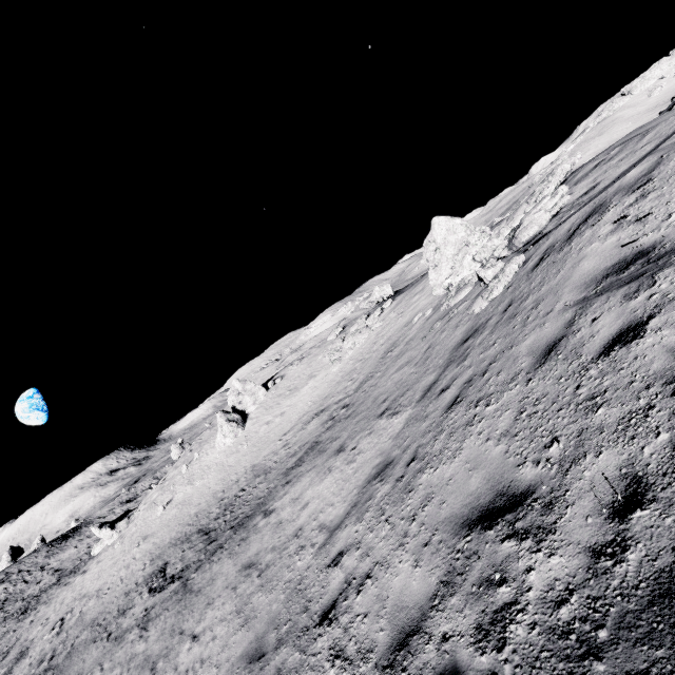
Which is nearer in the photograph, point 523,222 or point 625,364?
point 625,364

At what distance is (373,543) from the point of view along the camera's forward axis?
5.76 metres

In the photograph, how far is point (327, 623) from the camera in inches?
211

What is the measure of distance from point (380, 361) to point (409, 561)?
43.8ft

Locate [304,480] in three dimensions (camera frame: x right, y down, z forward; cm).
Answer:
(-123, 529, 1248)

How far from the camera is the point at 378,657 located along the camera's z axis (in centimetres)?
396

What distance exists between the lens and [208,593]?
11.2m

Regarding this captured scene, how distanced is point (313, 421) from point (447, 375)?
1248 centimetres

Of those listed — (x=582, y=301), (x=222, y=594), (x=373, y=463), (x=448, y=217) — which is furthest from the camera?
(x=448, y=217)

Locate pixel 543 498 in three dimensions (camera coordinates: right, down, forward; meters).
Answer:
(2.10, 1.64, 3.44)

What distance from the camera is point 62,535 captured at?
5209cm

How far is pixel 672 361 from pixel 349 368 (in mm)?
19443

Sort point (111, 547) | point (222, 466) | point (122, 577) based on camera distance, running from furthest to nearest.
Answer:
point (111, 547), point (222, 466), point (122, 577)

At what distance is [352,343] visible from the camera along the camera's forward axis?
2580cm

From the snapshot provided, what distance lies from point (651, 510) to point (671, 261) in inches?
135

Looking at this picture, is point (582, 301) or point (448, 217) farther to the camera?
point (448, 217)

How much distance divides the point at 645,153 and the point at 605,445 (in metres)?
10.8

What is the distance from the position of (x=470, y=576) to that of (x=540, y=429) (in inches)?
72.8

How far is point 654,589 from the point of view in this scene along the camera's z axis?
7.32 ft

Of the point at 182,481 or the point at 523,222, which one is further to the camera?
the point at 182,481

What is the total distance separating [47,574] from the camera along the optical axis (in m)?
39.8

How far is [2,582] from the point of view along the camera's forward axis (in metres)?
44.0

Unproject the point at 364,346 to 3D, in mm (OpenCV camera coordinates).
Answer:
(1881, 627, 23609)
